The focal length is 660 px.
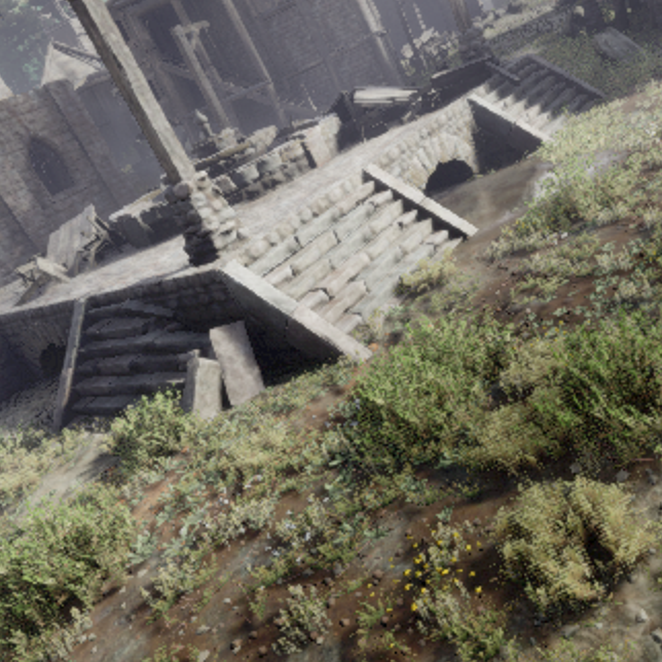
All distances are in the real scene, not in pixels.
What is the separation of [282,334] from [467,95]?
8.25 m

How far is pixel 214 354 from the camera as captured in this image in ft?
30.8

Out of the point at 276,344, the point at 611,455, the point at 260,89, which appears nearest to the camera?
the point at 611,455

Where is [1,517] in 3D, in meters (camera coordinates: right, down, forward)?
(-4.10, 2.35, 9.06)

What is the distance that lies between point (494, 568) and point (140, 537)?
4.00m

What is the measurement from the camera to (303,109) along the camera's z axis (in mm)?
31735

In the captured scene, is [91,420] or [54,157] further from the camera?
[54,157]

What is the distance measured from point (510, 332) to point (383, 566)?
3149 mm

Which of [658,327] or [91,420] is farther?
[91,420]

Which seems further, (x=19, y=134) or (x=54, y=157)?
(x=54, y=157)

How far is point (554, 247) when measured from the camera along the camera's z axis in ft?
29.5

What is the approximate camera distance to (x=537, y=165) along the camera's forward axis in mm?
13111

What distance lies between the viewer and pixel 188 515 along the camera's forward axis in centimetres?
717

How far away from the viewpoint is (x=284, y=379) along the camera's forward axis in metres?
9.22

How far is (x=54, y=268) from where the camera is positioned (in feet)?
52.4

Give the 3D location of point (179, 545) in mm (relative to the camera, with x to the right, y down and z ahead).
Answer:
(-1415, 2080, 6697)

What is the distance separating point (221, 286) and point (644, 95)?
11.2m

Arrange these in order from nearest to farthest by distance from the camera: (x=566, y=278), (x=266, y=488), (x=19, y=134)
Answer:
(x=266, y=488) → (x=566, y=278) → (x=19, y=134)

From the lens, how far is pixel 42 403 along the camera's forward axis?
44.2ft

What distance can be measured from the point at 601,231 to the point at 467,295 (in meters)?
2.10

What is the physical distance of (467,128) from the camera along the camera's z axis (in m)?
14.1

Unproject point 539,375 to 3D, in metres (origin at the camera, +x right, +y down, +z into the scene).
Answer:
(2.06, 0.43, 6.22)

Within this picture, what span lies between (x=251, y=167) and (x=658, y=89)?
940cm
